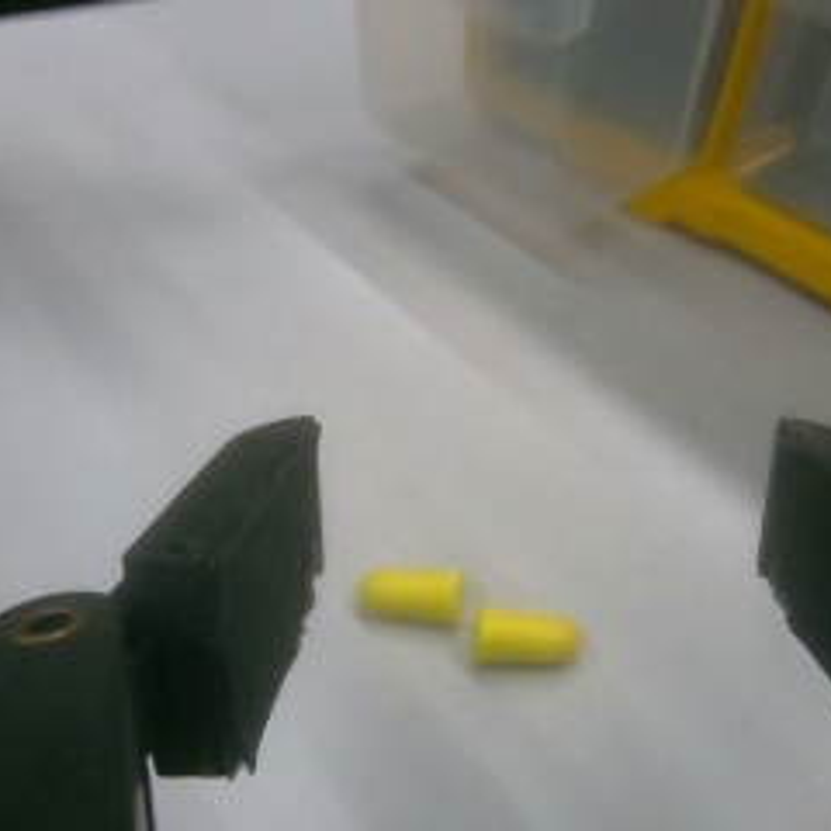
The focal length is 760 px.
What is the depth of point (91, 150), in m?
0.33
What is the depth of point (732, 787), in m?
0.16
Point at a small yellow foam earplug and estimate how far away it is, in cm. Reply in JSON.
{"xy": [413, 597], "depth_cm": 17.9}
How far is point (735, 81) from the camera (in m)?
0.27
